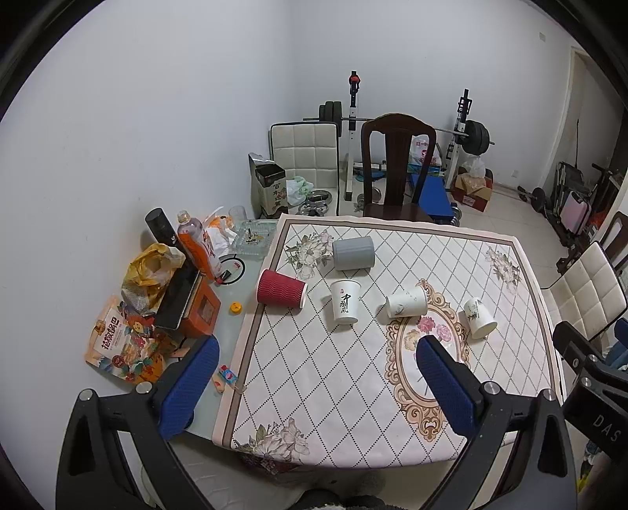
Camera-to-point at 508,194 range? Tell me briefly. Approximately 2.19 m.
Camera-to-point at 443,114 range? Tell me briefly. About 1.77 m.
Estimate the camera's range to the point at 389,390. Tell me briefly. Estimated at 0.45 m.
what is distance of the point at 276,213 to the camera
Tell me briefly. About 1.28 m from the camera.
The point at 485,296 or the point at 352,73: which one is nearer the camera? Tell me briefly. The point at 485,296 is nearer the lens.
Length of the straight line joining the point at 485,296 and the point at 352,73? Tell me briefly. About 1.91 m apart.
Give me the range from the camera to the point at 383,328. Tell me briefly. 0.55 m or so.
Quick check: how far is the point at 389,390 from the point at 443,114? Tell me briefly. Looks like 2.45 m.
